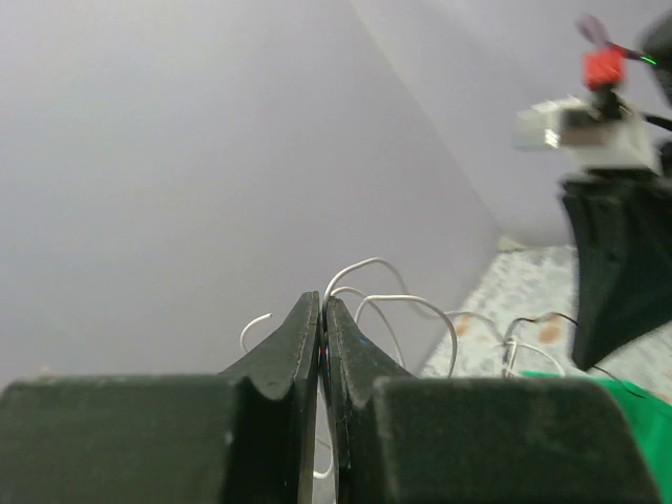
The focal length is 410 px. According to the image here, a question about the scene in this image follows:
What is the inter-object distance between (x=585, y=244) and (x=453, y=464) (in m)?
0.296

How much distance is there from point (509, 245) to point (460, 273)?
181mm

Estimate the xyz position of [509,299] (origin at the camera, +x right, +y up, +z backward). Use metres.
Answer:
(0.380, -0.092, -0.856)

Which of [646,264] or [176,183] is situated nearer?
[646,264]

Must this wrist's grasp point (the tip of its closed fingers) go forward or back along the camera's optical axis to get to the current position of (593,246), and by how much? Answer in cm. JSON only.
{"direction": "forward", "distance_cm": 11.9}

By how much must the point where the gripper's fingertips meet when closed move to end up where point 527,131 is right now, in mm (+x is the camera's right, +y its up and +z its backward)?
(130, 98, -113)

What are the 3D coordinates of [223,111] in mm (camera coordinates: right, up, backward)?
(-182, 250, -713)

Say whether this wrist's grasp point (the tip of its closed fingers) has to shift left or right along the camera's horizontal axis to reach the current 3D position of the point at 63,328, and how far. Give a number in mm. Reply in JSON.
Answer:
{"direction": "left", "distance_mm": 369}

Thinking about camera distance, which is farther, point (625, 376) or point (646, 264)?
point (625, 376)

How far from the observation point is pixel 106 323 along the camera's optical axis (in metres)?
0.597

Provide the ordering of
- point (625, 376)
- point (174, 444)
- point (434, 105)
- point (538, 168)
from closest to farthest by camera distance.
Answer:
1. point (174, 444)
2. point (625, 376)
3. point (538, 168)
4. point (434, 105)

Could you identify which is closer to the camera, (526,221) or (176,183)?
(176,183)

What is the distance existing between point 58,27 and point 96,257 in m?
0.344

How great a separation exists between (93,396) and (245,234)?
2.277 ft

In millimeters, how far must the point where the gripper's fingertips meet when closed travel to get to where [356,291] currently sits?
650

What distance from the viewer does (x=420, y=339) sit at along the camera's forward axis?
34.86 inches

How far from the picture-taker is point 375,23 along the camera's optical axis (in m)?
0.868

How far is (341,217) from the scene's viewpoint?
2.679 feet

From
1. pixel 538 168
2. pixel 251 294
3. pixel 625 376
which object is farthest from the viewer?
pixel 538 168

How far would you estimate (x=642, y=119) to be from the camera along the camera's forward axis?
0.762 ft

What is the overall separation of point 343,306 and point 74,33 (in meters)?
0.708

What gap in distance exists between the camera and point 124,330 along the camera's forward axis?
60.8cm

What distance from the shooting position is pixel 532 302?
2.638 ft

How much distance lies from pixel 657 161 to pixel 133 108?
0.663 metres

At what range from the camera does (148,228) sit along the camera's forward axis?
637mm

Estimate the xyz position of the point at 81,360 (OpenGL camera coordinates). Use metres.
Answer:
(-0.349, -0.148, -0.577)

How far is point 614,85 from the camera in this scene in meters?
0.222
